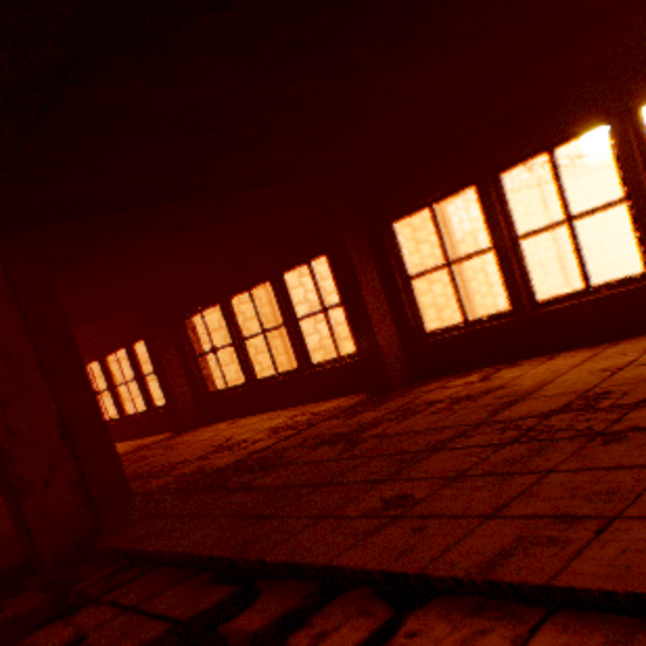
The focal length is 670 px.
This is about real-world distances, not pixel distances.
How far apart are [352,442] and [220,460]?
1.97 m

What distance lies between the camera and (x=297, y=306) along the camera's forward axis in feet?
181

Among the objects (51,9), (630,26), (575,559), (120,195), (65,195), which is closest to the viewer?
(575,559)

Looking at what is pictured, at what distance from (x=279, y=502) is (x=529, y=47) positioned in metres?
4.33

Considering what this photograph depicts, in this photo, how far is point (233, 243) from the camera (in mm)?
10257

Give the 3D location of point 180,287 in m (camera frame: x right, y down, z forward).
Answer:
(-2.47, -0.55, 11.48)

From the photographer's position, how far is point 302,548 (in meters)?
3.34

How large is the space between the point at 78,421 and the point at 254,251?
5.05 meters

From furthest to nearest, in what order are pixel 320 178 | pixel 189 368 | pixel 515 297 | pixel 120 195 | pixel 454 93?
pixel 189 368, pixel 320 178, pixel 515 297, pixel 454 93, pixel 120 195

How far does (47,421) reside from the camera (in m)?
5.35

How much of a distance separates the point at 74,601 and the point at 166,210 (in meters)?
3.89

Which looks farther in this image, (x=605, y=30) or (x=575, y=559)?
(x=605, y=30)

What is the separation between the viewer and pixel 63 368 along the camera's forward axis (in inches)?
219

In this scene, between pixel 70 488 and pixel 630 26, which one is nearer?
pixel 70 488

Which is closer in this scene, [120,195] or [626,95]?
[120,195]

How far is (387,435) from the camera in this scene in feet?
18.3

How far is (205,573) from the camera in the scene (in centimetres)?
372

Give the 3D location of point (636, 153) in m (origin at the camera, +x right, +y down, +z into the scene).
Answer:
(2.70, -1.41, 6.46)

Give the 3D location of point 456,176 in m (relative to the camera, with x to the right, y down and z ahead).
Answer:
(1.38, -1.50, 7.67)

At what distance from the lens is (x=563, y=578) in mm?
2237

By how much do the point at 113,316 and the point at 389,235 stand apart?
17.7 feet

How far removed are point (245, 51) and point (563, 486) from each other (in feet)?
9.48

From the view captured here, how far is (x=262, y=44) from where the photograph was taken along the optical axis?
13.2 ft
